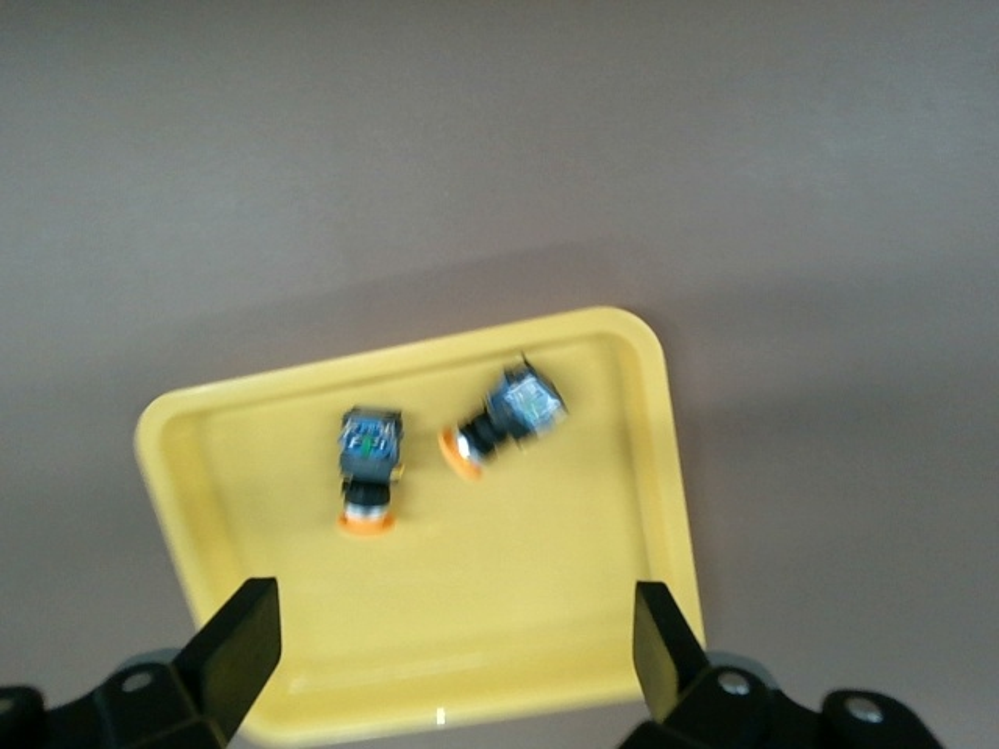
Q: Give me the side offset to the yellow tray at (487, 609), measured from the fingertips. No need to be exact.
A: 2 mm to the right
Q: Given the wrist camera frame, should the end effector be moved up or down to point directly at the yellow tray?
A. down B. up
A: A
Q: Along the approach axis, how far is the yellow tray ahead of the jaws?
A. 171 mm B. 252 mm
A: B
